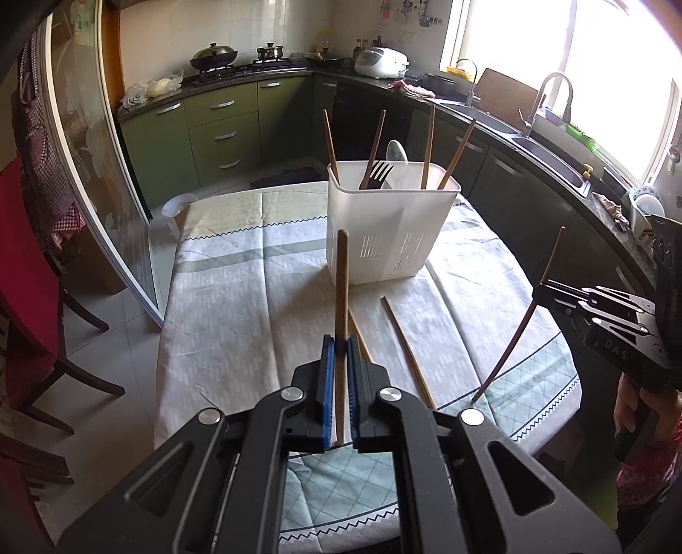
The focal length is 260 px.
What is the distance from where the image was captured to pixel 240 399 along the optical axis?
0.829 feet

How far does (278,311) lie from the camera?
1.069 feet

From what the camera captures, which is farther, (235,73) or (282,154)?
(282,154)

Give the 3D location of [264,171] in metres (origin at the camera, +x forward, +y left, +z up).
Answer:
(1.762, 0.543, 0.797)

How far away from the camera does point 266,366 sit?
28.0cm

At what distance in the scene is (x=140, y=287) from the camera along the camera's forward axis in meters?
0.801

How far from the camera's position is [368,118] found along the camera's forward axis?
3.928 feet

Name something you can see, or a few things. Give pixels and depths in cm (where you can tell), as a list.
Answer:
- upright wooden chopstick [341,289]: 11.6 cm
- sink [549,157]: 82.2 cm
- rice cooker [380,62]: 111.1 cm
- black fork [377,174]: 28.5 cm
- white utensil holder [385,232]: 28.6 cm
- glass sliding door [89,162]

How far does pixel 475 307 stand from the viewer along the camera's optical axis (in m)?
0.352

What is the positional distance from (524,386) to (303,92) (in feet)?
6.158

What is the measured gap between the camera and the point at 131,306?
1.046m

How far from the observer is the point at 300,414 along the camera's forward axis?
7.5cm

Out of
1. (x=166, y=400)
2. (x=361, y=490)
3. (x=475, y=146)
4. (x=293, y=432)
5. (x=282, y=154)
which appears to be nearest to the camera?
(x=293, y=432)

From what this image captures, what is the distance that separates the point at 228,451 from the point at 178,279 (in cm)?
34.5

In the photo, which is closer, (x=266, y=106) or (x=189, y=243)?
(x=189, y=243)

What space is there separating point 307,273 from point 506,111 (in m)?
1.401

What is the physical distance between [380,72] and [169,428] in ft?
5.632

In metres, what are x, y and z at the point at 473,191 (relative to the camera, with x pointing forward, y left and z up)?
(0.921, -0.546, 0.354)
